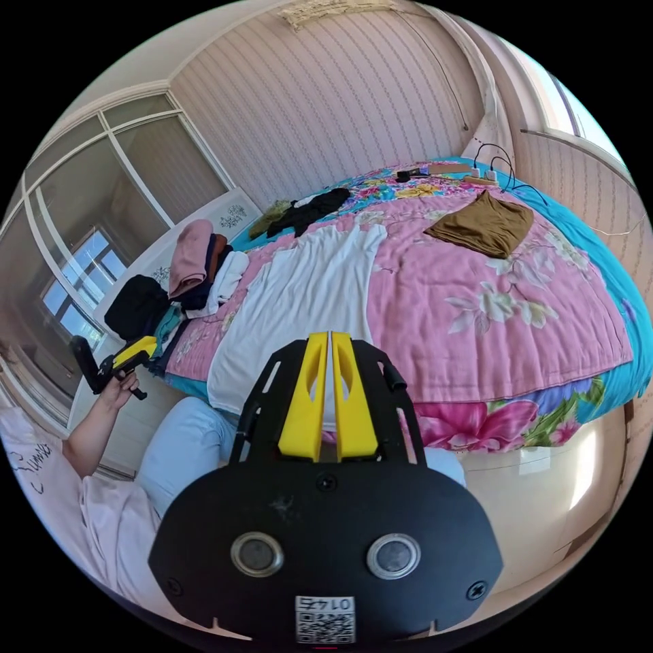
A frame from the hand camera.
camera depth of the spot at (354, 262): 44.5 centimetres
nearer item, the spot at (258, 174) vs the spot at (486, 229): The spot at (486, 229)
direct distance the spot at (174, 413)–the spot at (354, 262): 59.8 centimetres
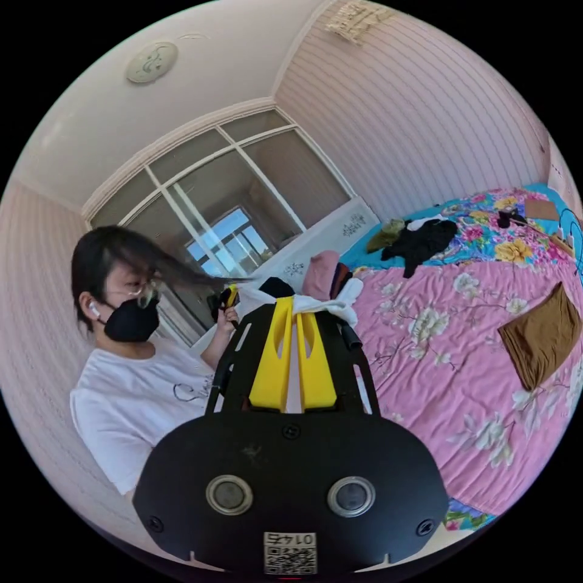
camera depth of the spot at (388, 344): 53.9 centimetres
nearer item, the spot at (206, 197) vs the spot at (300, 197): The spot at (206, 197)
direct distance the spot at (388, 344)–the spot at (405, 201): 161.6 centimetres
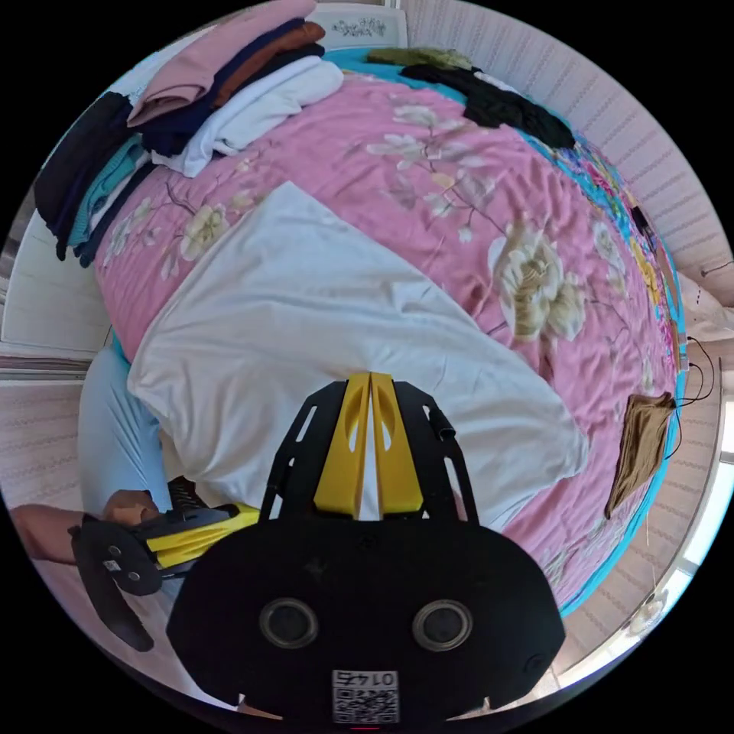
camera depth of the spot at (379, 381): 11.0 centimetres
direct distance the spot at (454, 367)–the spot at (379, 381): 7.8 centimetres
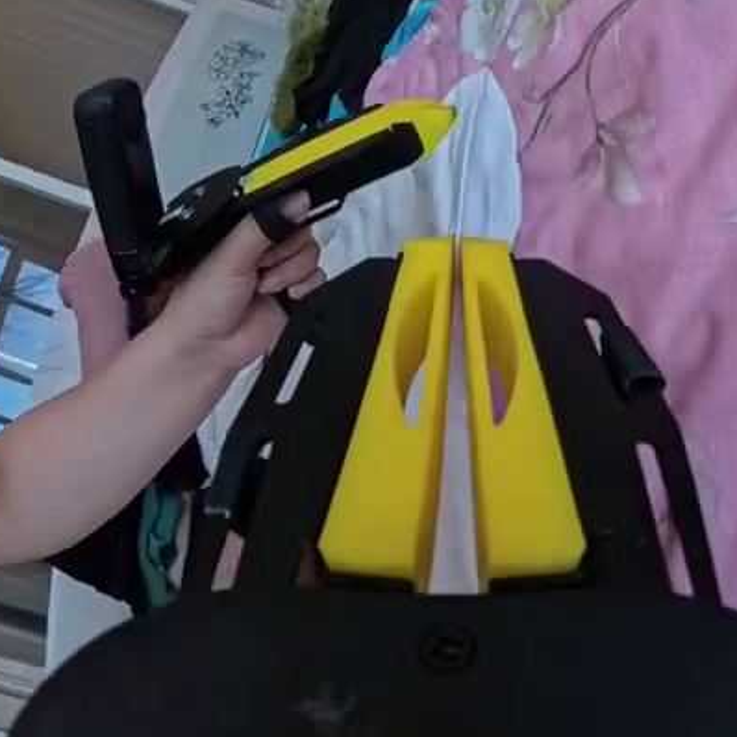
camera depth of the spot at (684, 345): 14.5 centimetres
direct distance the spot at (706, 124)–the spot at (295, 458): 17.0 centimetres
